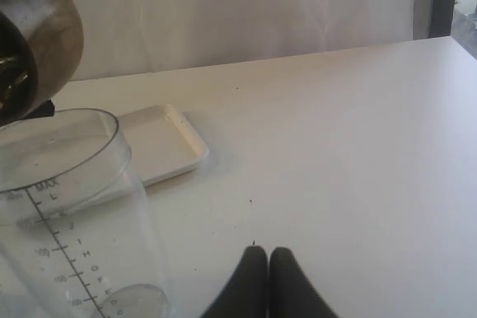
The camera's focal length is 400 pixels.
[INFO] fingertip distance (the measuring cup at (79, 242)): 13.3 cm.
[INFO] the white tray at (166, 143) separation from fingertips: 42.7 cm.
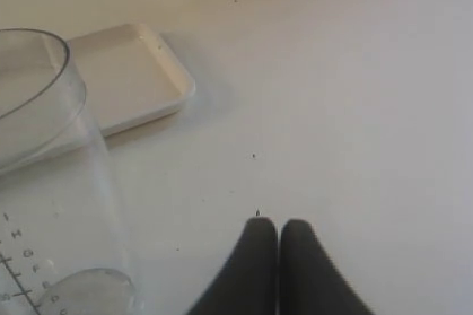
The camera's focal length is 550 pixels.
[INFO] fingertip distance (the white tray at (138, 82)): 41.7 cm.
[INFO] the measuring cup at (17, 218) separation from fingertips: 13.4 cm.
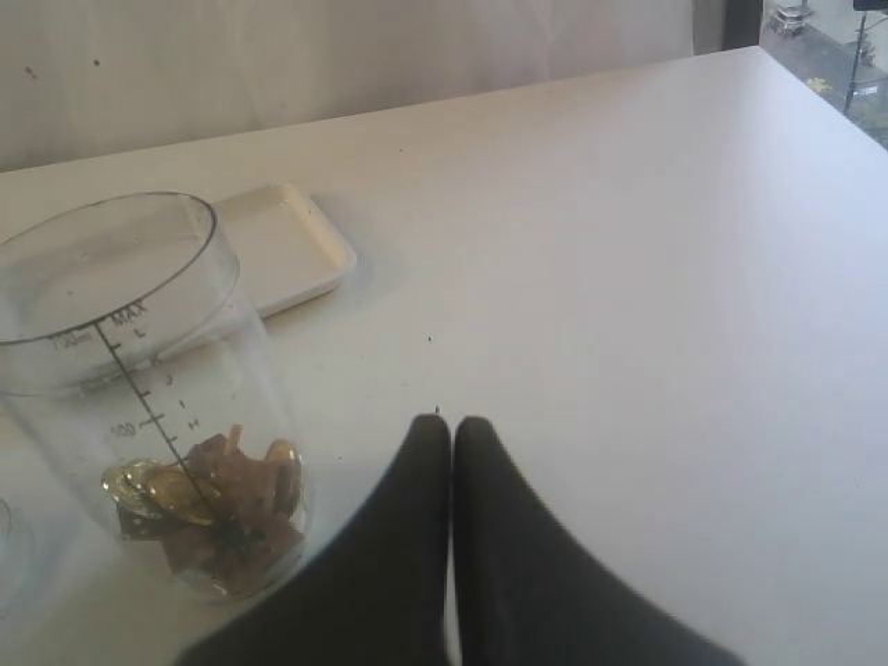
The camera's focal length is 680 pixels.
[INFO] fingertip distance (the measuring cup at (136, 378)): 12.6 cm.
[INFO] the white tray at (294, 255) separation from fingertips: 41.2 cm.
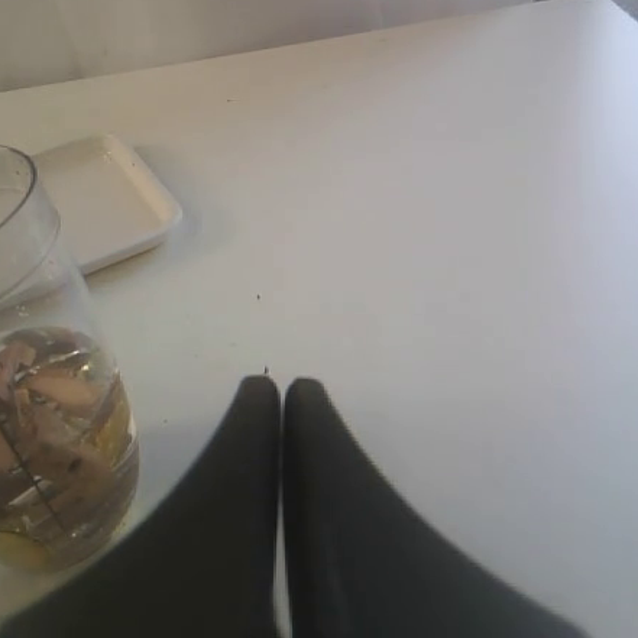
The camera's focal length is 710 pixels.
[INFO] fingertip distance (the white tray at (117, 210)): 41.3 cm.
